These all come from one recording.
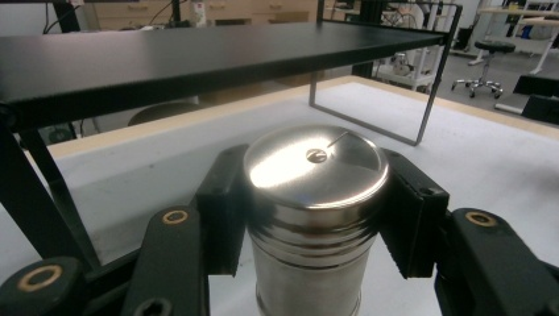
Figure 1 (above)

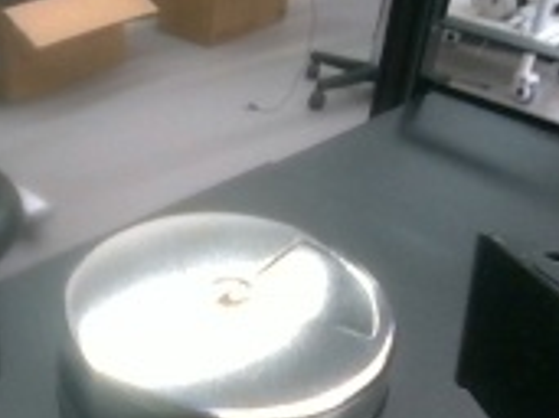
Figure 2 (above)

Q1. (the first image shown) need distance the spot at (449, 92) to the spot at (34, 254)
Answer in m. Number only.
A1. 3.325

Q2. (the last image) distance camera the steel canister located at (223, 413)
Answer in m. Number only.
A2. 0.070

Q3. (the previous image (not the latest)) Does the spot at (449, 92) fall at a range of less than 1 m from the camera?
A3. Nope

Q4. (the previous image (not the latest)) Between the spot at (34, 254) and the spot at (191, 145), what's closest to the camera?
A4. spot at (34, 254)

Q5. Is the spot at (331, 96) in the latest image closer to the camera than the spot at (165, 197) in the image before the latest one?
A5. Nope

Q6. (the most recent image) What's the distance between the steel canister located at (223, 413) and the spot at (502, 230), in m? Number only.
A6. 0.211

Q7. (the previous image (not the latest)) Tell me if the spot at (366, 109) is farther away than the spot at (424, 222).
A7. Yep

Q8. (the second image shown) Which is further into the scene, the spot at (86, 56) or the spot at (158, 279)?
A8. spot at (86, 56)

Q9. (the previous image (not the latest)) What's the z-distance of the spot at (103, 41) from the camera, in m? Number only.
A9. 0.234

